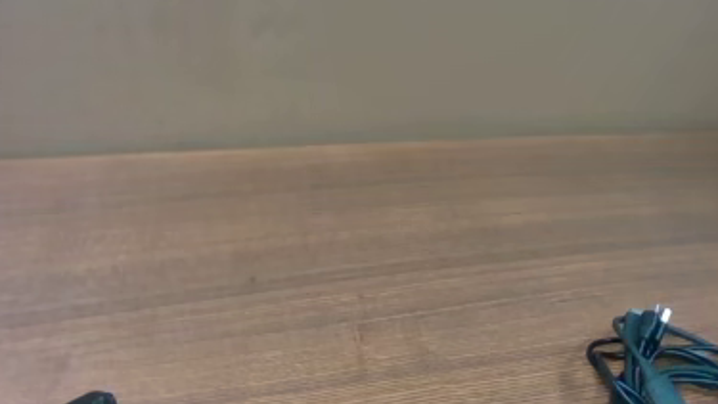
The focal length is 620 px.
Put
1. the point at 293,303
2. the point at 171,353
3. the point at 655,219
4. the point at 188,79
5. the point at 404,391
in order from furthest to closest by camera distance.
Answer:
the point at 188,79, the point at 655,219, the point at 293,303, the point at 171,353, the point at 404,391

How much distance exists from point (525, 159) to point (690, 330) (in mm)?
269

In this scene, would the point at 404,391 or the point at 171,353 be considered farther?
the point at 171,353

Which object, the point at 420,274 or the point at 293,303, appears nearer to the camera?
the point at 293,303

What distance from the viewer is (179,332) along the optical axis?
1.255ft

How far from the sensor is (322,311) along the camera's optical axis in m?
0.400

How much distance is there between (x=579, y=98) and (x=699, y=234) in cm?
24.3

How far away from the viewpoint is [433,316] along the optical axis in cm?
39.4

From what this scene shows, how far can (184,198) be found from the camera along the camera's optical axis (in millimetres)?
534

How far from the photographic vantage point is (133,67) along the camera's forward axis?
592 mm

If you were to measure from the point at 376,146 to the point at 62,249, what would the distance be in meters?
0.297

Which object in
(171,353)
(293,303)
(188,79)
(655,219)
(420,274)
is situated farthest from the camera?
(188,79)

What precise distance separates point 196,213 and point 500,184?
26.4 cm

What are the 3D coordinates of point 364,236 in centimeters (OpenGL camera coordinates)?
(0.6, -2.7, -48.2)

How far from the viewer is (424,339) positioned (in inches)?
14.69

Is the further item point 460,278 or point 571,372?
point 460,278

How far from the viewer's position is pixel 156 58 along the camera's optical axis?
59.2cm

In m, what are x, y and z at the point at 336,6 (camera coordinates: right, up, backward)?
(-0.020, 0.184, -0.595)

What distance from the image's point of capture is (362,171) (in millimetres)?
583

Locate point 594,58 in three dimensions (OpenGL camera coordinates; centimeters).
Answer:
(25.9, 15.8, -66.0)

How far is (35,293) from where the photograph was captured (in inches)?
16.44

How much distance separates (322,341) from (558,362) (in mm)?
140

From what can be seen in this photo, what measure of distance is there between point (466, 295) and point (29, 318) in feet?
0.884
